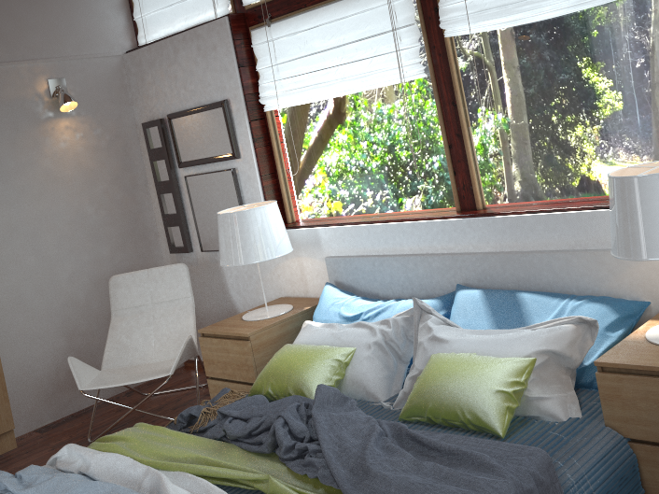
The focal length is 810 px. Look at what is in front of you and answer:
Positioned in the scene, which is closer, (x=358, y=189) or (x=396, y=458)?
(x=396, y=458)

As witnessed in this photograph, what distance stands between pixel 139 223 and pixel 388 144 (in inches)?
84.3

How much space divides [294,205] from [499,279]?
60.4 inches

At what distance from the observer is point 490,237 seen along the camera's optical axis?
372 cm

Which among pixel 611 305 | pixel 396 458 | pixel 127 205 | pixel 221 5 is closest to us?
pixel 396 458

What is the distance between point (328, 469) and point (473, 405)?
23.2 inches

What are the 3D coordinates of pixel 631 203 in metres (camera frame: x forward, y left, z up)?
(2.69, -1.00, 0.15)

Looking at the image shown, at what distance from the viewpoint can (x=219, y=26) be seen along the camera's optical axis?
4691 millimetres

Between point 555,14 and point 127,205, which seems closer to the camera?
point 555,14

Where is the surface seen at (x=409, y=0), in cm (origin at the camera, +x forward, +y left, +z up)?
(383, -39, 119)

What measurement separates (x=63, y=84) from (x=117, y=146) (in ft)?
1.77

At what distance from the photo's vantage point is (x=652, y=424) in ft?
8.83

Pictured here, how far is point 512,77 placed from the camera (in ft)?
11.7

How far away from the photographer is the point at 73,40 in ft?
17.2

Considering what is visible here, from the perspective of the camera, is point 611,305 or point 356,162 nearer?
point 611,305

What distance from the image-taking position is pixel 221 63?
15.6 ft

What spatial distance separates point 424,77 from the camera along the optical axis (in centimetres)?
389

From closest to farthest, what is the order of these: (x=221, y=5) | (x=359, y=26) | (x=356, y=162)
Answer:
(x=359, y=26) < (x=356, y=162) < (x=221, y=5)

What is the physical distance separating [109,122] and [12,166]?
2.38 feet

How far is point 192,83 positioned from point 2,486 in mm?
2614

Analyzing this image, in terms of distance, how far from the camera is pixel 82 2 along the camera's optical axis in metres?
5.28

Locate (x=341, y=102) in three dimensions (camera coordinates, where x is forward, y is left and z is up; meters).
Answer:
(4.35, -0.06, 0.78)

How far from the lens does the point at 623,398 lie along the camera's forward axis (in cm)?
274
